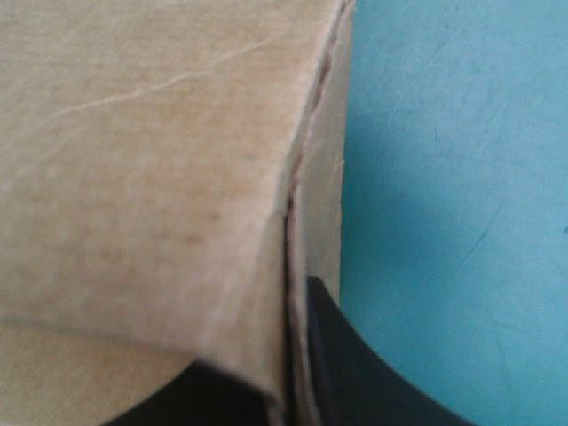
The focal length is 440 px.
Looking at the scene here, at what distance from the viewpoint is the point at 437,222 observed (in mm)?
231

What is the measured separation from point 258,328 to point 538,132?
19.2 cm

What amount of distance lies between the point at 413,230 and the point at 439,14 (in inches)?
4.44

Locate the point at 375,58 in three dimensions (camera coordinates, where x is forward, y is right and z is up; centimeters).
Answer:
(23.7, 5.0, 7.2)

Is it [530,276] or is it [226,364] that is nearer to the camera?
[226,364]

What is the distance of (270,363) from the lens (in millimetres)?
80

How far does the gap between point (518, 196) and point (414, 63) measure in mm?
86

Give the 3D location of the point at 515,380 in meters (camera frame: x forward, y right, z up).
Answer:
(0.224, 0.117, -0.095)

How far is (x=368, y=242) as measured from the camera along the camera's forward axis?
0.241m

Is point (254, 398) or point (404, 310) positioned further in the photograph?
point (404, 310)

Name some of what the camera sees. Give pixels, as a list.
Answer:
- board [159,177]

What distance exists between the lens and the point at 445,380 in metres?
0.233

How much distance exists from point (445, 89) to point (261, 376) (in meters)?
0.197

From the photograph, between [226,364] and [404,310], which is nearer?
[226,364]

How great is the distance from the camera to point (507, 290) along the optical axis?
22.3 centimetres

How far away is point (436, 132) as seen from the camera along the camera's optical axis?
0.756 feet

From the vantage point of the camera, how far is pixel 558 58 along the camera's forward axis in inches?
8.44

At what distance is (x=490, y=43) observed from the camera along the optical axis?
22.2 cm
